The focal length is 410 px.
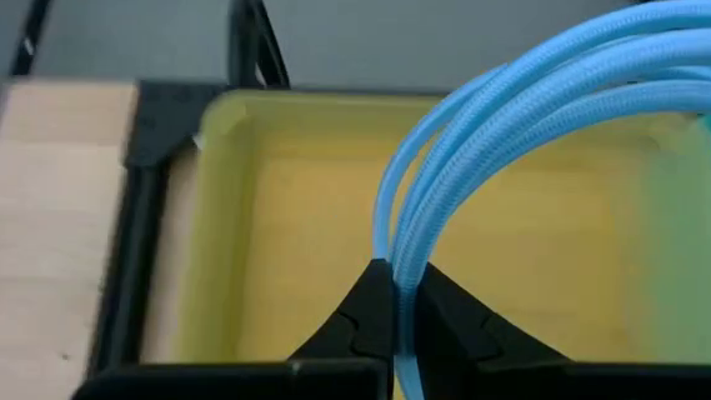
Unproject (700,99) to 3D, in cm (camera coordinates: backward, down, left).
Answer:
(-7.4, -1.9, -6.4)

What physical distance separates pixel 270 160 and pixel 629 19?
0.221 m

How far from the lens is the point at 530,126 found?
72 millimetres

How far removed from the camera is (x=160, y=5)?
1186 millimetres

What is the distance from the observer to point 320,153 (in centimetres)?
26.6

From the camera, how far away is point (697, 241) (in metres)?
0.191

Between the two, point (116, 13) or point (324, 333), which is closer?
point (324, 333)

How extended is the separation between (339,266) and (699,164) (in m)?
0.196

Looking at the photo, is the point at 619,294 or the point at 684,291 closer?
the point at 684,291

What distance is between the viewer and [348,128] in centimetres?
24.0

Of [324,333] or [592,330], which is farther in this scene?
[592,330]

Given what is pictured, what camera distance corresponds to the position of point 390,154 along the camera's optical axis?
26.1cm

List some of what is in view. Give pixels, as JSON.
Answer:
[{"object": "blue coil", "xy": [394, 244]}]

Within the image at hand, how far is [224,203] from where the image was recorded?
0.232 m

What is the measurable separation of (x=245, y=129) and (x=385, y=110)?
8.1 centimetres

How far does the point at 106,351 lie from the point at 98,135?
0.142 meters

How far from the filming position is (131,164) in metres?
0.241

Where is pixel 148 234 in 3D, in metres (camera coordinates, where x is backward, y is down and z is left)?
(-0.237, 0.020, 0.122)
